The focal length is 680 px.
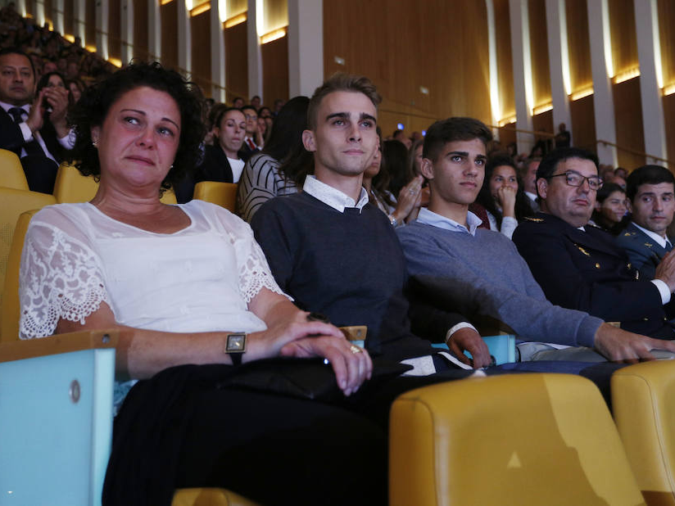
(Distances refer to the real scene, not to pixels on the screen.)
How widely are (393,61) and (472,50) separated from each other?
1949 millimetres

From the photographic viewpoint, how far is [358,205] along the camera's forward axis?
1.88 m

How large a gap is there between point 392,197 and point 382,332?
1.80 m

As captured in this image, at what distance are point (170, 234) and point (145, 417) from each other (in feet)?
1.57

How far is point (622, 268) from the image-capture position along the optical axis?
8.15ft

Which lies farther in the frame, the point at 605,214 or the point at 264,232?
the point at 605,214

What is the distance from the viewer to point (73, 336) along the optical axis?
96 centimetres

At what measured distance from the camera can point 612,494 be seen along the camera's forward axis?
0.94 meters

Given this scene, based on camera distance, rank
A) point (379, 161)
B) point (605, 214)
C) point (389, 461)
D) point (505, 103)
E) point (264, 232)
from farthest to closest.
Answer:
point (505, 103) → point (605, 214) → point (379, 161) → point (264, 232) → point (389, 461)

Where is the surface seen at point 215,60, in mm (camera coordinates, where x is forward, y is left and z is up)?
(10541, 1888, 2975)

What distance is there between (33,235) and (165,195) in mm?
1095

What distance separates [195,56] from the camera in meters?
11.2

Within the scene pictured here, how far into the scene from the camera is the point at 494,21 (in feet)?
39.0

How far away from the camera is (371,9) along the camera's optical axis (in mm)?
10265

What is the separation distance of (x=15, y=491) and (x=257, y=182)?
157 cm

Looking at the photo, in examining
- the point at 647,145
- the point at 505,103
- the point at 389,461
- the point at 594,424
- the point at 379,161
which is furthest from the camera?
the point at 505,103

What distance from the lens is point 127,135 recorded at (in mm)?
1485

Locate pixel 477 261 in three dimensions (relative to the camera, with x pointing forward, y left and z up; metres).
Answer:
(2.09, -0.43, -0.03)

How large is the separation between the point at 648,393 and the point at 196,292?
825 mm

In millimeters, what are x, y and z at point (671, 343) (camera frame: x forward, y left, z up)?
(1657, -810, -220)

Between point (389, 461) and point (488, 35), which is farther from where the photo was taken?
point (488, 35)

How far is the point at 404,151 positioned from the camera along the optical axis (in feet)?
11.7

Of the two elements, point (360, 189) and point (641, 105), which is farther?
point (641, 105)
